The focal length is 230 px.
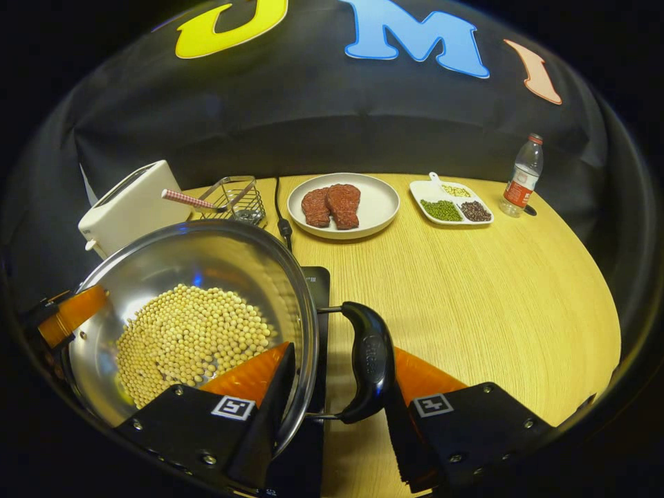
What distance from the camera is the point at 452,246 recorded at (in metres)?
0.320

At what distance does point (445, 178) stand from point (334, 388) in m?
0.564

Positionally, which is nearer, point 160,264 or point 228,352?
point 228,352

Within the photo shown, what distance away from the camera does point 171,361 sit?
0.136 metres

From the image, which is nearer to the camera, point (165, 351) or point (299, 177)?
point (165, 351)

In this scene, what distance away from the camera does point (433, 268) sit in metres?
0.293

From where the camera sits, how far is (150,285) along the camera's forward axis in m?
0.183

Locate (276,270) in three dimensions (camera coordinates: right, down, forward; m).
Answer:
(-0.041, 0.018, 0.160)

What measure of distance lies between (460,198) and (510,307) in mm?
274

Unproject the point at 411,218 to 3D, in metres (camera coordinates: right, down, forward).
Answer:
(0.144, -0.062, 0.377)

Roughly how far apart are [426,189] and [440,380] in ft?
1.435

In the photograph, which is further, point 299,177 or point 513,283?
point 299,177

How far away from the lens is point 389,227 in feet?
1.196

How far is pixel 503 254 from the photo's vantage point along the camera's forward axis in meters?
0.296

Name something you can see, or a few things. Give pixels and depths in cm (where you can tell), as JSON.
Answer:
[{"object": "black induction cooktop", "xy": [317, 283]}, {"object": "bottle", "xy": [522, 176]}, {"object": "white toaster", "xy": [127, 200]}, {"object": "divided dish", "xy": [452, 200], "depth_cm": 39.1}, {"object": "wire rack", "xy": [238, 197]}, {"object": "steel pot", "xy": [189, 259], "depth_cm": 19.9}]

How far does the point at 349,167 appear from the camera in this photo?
49.5 cm

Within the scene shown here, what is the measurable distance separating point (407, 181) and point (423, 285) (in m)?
0.315

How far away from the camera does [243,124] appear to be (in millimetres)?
390
